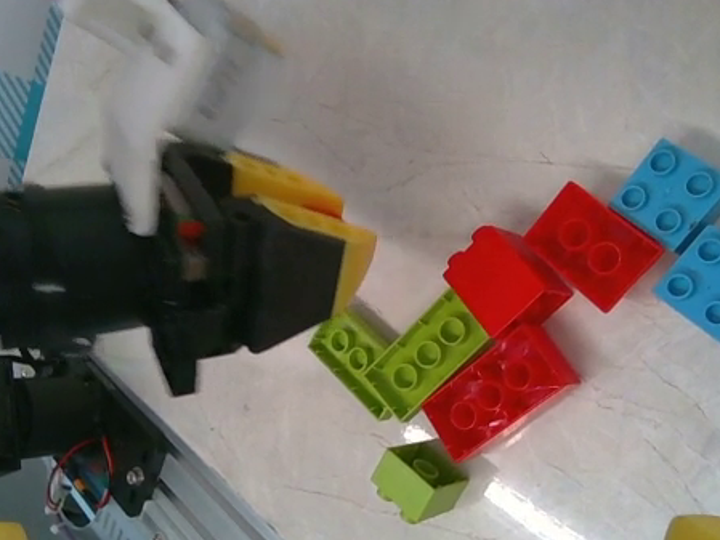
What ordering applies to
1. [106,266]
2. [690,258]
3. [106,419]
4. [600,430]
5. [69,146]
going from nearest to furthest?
[106,266] < [690,258] < [600,430] < [106,419] < [69,146]

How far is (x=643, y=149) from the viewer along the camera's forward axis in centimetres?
26.9

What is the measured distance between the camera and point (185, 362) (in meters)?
0.22

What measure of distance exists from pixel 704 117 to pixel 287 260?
0.17 m

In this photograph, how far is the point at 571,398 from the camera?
0.901 ft

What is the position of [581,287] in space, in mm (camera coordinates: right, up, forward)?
(89, -7, 256)

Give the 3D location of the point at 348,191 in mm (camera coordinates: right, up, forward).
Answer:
(-7, 45, 367)

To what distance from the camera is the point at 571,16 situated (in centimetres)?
29.6

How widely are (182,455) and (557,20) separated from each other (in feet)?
1.17

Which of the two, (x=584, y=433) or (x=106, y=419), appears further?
(x=106, y=419)

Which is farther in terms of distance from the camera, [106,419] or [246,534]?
[106,419]

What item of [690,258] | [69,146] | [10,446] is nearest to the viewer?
[690,258]

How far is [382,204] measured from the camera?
0.35 meters

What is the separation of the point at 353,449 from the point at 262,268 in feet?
0.52

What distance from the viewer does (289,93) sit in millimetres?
405

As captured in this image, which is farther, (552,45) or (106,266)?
(552,45)

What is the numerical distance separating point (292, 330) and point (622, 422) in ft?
0.47

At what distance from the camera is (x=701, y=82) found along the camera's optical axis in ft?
0.85

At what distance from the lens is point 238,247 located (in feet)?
0.72

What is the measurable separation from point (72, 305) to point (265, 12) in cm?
28.8

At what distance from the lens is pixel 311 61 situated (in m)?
0.40

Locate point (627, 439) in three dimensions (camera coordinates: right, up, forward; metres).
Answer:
(0.110, -0.070, 0.259)

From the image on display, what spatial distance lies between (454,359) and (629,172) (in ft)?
0.36
